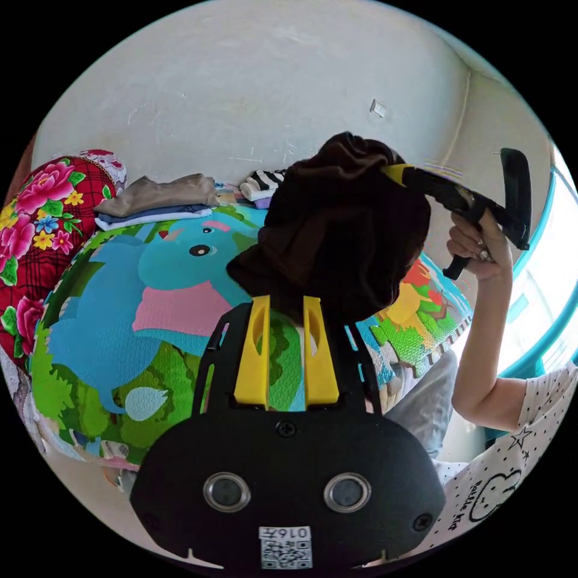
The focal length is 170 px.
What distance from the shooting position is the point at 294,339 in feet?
0.992

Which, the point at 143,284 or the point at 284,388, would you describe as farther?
the point at 143,284

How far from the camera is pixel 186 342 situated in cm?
24.6

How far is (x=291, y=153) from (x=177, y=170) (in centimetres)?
70.2

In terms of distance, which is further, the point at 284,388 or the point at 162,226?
the point at 162,226

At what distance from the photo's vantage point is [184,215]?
505 mm

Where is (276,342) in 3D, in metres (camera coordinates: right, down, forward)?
(-0.029, 0.083, 0.289)

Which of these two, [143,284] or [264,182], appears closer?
[143,284]

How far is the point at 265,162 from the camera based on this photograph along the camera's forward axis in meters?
0.852

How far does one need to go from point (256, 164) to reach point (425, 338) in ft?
3.926

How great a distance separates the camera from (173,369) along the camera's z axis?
0.210 meters

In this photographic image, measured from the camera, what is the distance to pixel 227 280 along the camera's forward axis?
0.364 metres

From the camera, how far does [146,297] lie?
0.892 ft

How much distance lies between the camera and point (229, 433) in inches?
1.67

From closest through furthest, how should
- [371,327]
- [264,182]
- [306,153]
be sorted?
[371,327]
[264,182]
[306,153]

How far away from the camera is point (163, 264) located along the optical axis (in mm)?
343

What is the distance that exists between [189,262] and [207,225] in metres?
0.214

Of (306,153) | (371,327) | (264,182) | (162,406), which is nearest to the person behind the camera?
(162,406)

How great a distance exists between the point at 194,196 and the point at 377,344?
738mm

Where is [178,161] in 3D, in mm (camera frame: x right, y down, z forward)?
(-668, -778, 663)

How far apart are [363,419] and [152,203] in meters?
0.751

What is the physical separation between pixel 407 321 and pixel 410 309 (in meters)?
0.067

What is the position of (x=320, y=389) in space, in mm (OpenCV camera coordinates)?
(11, 39, 64)
